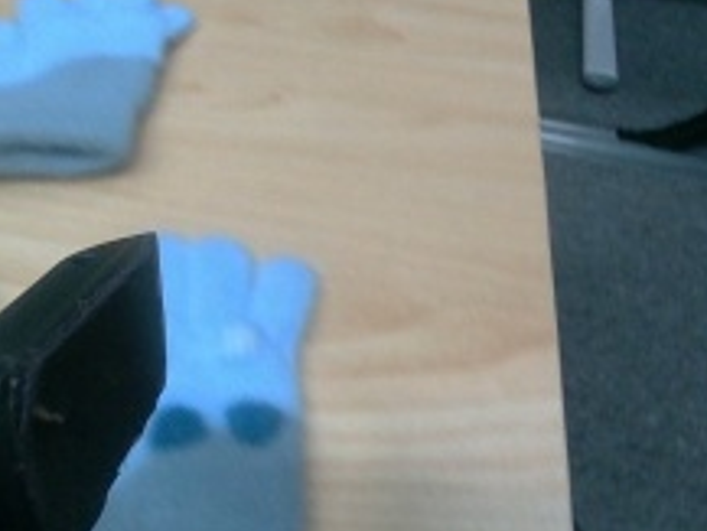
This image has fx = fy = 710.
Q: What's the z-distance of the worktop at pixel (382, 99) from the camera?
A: 29.5 centimeters
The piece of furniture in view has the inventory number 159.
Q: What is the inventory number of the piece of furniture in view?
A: Its inventory number is 159.
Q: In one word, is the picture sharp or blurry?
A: Blurry
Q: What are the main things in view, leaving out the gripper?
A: Two gloves, a wooden table and grey flooring
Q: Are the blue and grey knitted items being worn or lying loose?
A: They are lying loose, with nobody wearing them.
